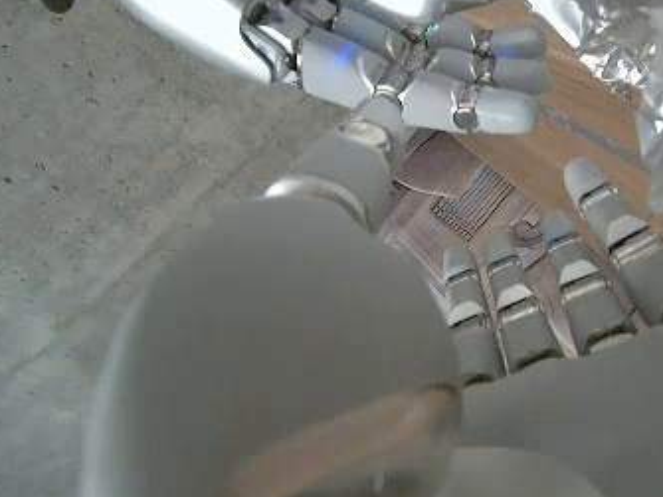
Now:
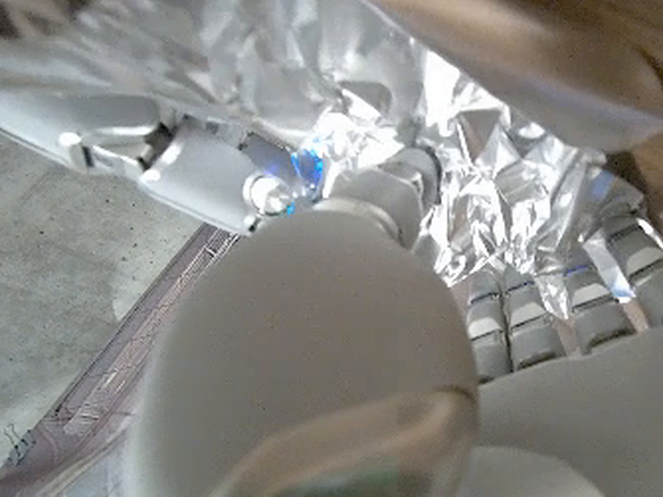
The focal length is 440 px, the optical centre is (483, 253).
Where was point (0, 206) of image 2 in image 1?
[177, 210]
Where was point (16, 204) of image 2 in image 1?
[188, 210]
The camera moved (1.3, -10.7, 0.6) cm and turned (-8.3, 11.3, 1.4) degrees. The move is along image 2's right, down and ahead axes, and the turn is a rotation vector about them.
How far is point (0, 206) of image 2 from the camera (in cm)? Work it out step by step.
In image 1: (177, 210)
Lens distortion: small
With the camera's turn undone = (177, 210) rotated by (8.3, -11.3, -1.4) degrees = (12, 140)
Parallax in y = 140 - 206 = -66 px
Pixels from centre = 140 - 253 = -113 px
Depth = (focal length * move down - pixels from centre * move ahead) / parallax = (440 * (-10.7) - (-113) * 0.6) / (-66) = (-4708 - (-67.8)) / (-66) = -4640.2 / (-66) = 70.3 cm
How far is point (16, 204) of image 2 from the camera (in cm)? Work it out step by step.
In image 1: (188, 210)
Lens distortion: small
With the camera's turn undone = (188, 210) rotated by (8.3, -11.3, -1.4) degrees = (28, 140)
Parallax in y = 140 - 204 = -64 px
Pixels from centre = 140 - 253 = -113 px
Depth = (focal length * move down - pixels from centre * move ahead) / parallax = (440 * (-10.7) - (-113) * 0.6) / (-64) = (-4708 - (-67.8)) / (-64) = -4640.2 / (-64) = 72.5 cm
